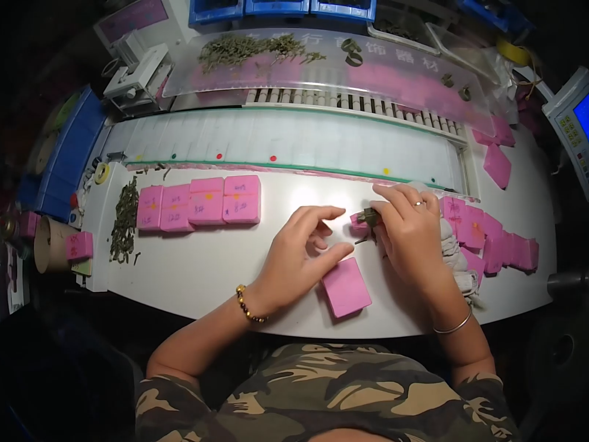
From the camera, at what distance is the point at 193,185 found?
324mm

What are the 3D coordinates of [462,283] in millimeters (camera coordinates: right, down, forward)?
(242, 90, 249)

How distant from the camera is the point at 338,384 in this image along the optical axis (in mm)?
184

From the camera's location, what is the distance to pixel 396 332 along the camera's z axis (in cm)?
30.9

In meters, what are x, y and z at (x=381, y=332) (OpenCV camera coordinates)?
(0.138, 0.178, 0.310)

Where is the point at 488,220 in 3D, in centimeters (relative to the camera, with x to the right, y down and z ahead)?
(37.6, -0.2, 31.9)

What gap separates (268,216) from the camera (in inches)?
13.73

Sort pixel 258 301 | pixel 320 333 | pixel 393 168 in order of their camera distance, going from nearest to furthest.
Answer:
pixel 258 301 < pixel 320 333 < pixel 393 168

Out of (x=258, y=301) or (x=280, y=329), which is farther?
(x=280, y=329)

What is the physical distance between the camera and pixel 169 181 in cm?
36.2

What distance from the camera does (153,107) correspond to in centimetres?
39.5

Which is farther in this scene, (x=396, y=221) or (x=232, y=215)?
(x=232, y=215)

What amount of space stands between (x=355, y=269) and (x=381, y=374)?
14.8cm

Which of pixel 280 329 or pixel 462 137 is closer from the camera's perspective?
pixel 280 329

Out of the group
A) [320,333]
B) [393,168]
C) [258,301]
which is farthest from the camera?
[393,168]

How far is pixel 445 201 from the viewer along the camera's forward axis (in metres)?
0.325

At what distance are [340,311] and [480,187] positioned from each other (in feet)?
1.302

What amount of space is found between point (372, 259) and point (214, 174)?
0.294m

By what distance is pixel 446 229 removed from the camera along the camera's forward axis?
0.279 m

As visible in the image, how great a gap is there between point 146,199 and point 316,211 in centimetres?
28.9

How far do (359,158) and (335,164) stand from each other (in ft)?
0.149

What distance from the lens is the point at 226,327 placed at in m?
0.233

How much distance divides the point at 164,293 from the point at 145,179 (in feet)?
0.726
